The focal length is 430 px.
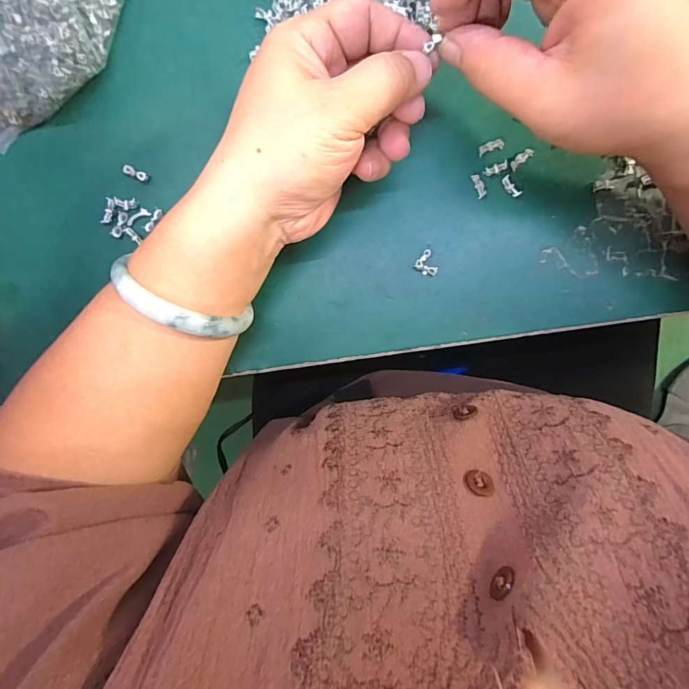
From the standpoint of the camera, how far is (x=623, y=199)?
9.31 inches

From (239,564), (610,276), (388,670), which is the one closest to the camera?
(388,670)

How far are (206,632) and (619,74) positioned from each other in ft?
0.779

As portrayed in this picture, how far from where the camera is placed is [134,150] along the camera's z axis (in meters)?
0.253

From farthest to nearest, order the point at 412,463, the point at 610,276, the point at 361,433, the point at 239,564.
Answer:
the point at 610,276 > the point at 361,433 > the point at 412,463 > the point at 239,564

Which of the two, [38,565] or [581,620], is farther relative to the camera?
[38,565]

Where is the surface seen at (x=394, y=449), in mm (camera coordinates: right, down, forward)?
(23, 49, 201)

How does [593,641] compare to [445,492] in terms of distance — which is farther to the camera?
[445,492]

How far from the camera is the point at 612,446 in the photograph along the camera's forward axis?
0.639 ft

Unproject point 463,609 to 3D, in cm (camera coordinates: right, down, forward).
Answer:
(4.3, 9.6, 15.6)

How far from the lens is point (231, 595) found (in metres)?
0.160

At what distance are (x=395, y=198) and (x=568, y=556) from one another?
0.192 meters

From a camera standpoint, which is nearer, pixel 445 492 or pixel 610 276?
pixel 445 492

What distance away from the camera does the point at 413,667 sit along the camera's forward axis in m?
0.140

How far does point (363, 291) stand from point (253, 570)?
0.152m

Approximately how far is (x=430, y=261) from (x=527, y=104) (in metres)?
0.092

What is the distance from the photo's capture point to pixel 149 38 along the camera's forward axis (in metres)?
0.249

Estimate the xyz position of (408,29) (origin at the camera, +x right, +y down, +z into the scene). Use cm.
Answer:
(2.8, -13.6, 18.6)

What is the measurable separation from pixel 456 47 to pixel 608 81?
0.064 metres

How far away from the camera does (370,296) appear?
0.820ft

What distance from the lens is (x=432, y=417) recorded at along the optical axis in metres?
0.227

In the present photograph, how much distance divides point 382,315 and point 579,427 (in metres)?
0.115

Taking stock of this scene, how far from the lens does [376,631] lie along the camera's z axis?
0.146 meters
